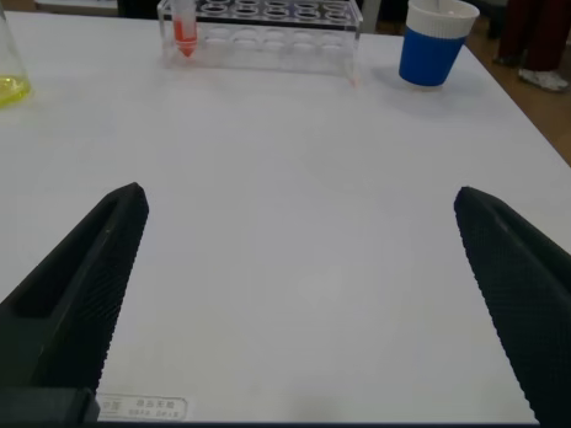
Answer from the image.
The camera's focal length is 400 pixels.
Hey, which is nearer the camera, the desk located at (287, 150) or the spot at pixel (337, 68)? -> The desk located at (287, 150).
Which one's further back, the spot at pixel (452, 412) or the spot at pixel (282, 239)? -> The spot at pixel (282, 239).
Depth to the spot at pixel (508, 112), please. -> 48.1 centimetres.
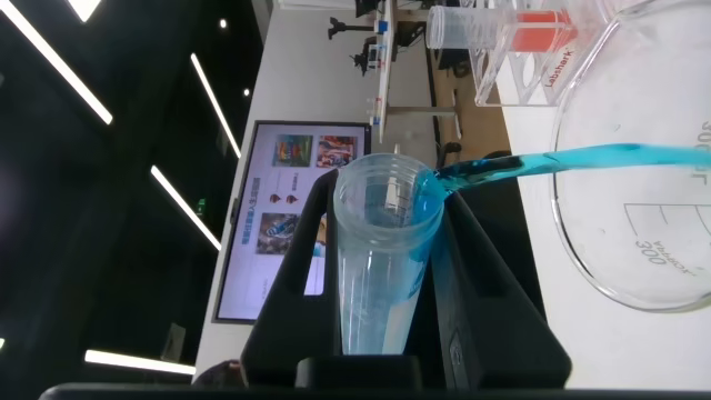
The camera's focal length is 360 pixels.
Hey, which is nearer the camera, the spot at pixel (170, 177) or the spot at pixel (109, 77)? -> The spot at pixel (109, 77).
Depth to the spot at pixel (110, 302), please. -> 405.1 centimetres.
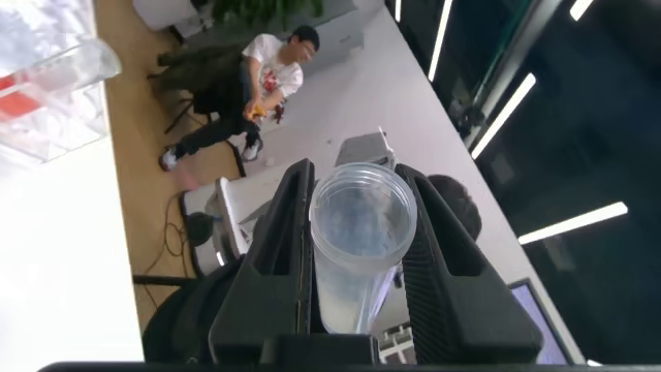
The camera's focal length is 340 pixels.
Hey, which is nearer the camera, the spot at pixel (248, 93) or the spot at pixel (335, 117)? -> The spot at pixel (248, 93).
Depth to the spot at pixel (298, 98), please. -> 360.5 centimetres.
